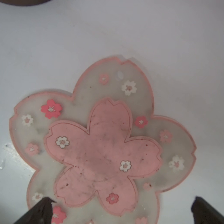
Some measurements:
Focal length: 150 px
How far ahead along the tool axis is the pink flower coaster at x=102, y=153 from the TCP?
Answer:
1.6 in
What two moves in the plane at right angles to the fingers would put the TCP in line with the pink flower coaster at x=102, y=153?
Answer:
Left by 0.6 in and up by 0.4 in
